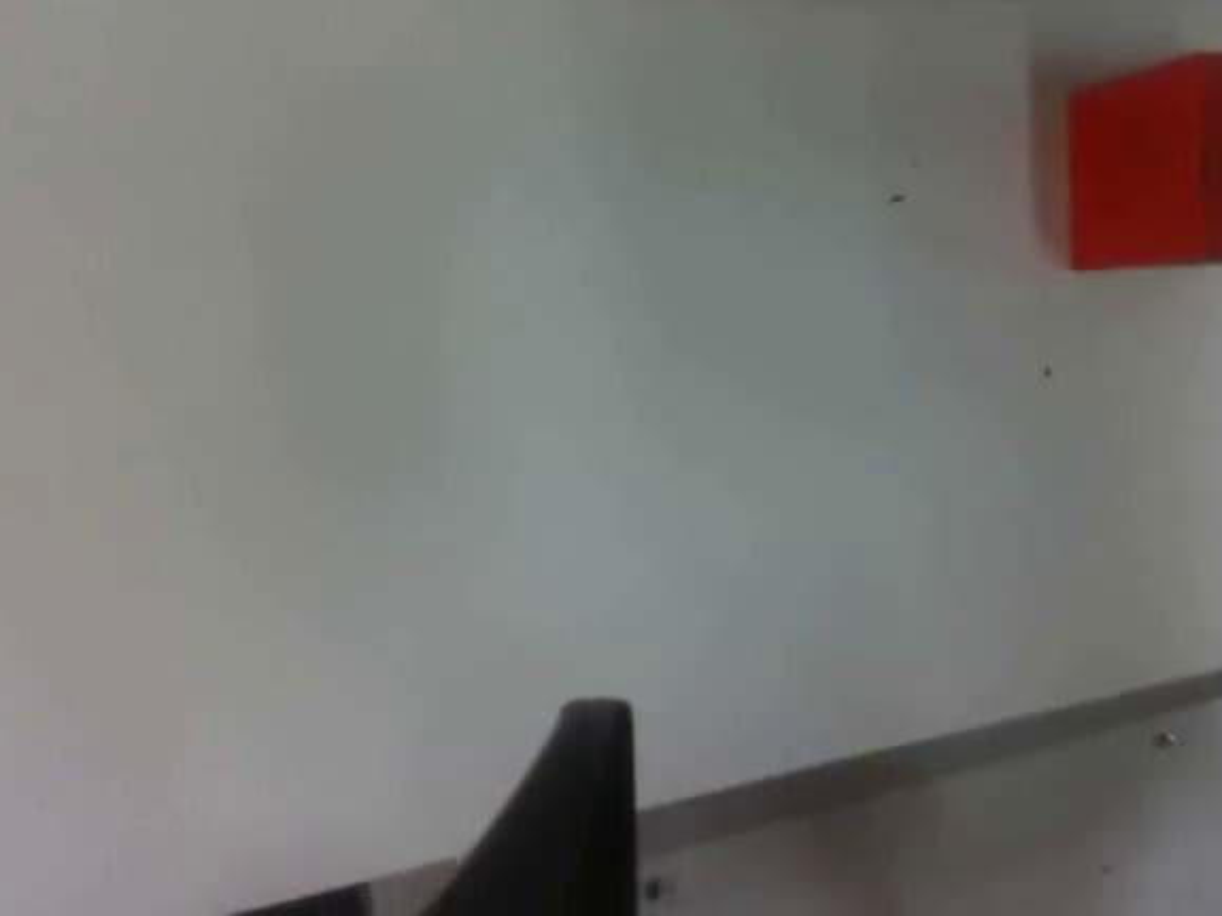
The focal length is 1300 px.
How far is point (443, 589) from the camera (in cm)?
30.7
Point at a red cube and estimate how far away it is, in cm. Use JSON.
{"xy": [1203, 160], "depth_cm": 31.7}
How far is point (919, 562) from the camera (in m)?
0.349
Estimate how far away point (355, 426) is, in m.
0.299
